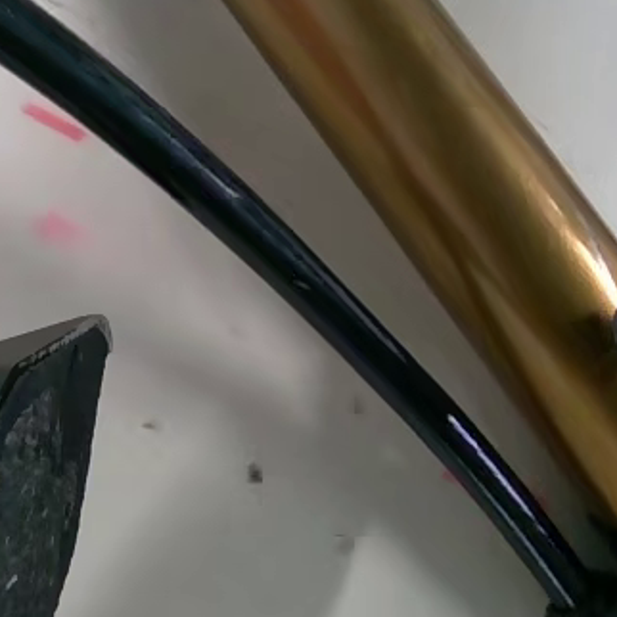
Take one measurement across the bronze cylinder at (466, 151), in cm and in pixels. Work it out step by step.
Real size ~ 2.6 cm
Edges: (381, 215), (520, 112)
Size in the image = sqrt((520 - 381)**2 + (215 - 112)**2) = 173 px
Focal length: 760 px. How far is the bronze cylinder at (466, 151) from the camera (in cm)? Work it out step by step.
Depth = focal length * real size / size in the image = 760 * 2.6 / 173 = 11.4 cm
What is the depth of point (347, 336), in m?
0.096
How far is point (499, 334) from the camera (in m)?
0.112
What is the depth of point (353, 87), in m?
0.114
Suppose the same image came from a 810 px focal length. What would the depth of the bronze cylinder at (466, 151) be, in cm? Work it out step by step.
Depth = focal length * real size / size in the image = 810 * 2.6 / 173 = 12.2 cm
